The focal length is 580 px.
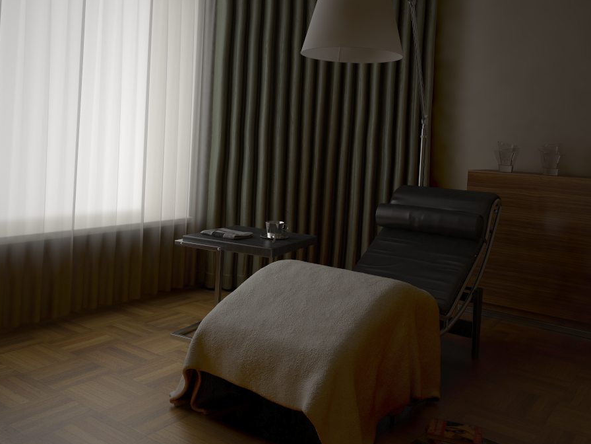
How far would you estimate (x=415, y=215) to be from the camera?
10.1 feet

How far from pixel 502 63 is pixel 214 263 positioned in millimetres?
2385

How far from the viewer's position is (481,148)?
404 centimetres

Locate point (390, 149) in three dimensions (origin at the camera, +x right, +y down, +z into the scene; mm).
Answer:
(659, -498, 3998)

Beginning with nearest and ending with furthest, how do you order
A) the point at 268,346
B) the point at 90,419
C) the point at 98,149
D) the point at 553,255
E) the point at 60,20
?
the point at 268,346
the point at 90,419
the point at 60,20
the point at 98,149
the point at 553,255

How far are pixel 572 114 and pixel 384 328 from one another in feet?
7.93

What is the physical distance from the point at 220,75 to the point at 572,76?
227 cm

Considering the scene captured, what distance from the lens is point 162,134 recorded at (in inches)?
138

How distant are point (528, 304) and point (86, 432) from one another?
257cm

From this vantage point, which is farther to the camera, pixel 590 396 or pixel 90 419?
pixel 590 396

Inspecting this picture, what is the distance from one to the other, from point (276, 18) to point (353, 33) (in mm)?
1660

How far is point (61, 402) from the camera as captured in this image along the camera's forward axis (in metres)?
2.27

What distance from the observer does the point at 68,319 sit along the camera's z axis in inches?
127

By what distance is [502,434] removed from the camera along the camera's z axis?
7.25ft

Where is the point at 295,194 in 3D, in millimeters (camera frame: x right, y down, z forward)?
(-2, -189, 4008)

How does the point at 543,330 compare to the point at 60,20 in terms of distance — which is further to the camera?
the point at 543,330

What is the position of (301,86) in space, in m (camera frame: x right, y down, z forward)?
(0.04, -0.92, 3.91)

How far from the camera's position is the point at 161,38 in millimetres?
3435

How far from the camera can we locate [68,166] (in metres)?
3.04

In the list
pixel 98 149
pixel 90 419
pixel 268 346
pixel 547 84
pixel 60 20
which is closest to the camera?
pixel 268 346

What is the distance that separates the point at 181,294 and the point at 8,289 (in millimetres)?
1146

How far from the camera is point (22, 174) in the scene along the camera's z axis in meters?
2.83
